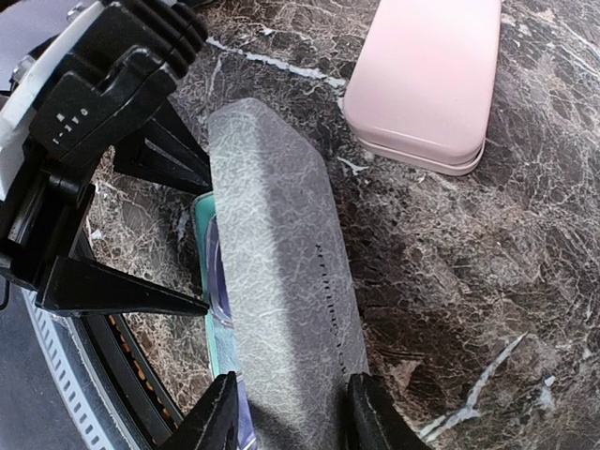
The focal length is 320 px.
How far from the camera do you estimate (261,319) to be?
79 millimetres

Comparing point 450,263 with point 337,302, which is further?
point 450,263

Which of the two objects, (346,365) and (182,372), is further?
(182,372)

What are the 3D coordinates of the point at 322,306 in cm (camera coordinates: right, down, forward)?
(0.9, 2.4, 9.3)

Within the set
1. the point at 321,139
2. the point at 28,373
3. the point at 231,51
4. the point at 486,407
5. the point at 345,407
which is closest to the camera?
the point at 345,407

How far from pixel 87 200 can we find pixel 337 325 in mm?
139

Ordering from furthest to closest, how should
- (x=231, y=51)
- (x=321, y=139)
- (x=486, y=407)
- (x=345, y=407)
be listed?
1. (x=231, y=51)
2. (x=321, y=139)
3. (x=486, y=407)
4. (x=345, y=407)

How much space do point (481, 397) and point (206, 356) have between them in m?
0.152

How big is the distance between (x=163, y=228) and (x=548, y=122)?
24.6cm

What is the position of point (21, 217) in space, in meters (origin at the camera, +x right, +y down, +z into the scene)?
(-0.102, -0.003, 0.092)

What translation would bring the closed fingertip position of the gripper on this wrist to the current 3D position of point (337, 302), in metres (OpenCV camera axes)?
(0.015, -0.027, 0.009)

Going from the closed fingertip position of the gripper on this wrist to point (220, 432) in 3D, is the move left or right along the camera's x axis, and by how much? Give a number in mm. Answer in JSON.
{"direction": "left", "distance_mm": 19}

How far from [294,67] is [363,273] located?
0.447 feet

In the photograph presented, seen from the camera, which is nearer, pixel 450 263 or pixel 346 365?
pixel 346 365

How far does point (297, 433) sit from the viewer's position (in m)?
0.071

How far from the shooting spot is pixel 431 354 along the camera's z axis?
0.445 feet

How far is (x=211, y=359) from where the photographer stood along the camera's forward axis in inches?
6.57

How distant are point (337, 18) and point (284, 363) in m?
0.214

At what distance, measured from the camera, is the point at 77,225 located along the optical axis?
0.443 ft

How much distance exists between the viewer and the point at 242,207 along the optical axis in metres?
0.087

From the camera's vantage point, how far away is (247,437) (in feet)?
0.443

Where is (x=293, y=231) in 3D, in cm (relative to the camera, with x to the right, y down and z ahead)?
(0.1, 0.1, 9.1)

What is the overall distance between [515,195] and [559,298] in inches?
2.25

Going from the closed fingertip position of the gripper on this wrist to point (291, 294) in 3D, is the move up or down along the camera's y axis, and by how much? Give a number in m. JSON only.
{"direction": "up", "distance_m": 0.034}

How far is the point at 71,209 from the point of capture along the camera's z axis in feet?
0.416

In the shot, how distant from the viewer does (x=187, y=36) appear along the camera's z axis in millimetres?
63

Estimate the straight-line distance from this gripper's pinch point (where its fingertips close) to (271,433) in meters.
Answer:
0.022
